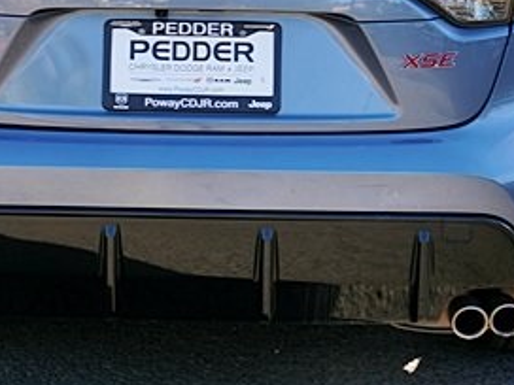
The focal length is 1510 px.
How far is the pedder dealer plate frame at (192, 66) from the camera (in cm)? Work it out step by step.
Edge pixels: (104, 64), (280, 67)
Physical size ≈ 31.0 cm
Apparent size = √((280 - 104)² + (67 - 64)²) = 176 px
Distance = focal length · physical size / apparent size = 1510 · 31.0 / 176 = 266.0 cm
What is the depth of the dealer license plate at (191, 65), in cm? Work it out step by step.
Edge pixels: (103, 64), (280, 67)
Physical size ≈ 31.2 cm
Apparent size = √((280 - 103)² + (67 - 64)²) = 177 px
Distance = focal length · physical size / apparent size = 1510 · 31.2 / 177 = 266.2 cm
